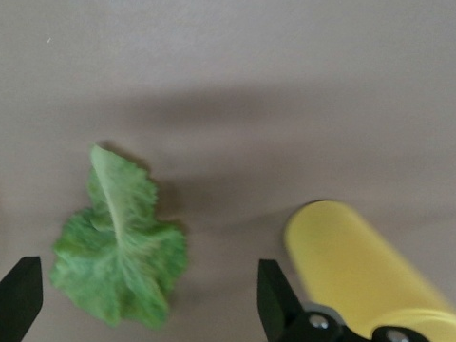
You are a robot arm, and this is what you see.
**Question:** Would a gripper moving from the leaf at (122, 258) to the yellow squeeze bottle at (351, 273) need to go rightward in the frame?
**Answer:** Yes

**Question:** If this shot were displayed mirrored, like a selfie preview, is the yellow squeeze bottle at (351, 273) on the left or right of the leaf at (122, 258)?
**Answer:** Left

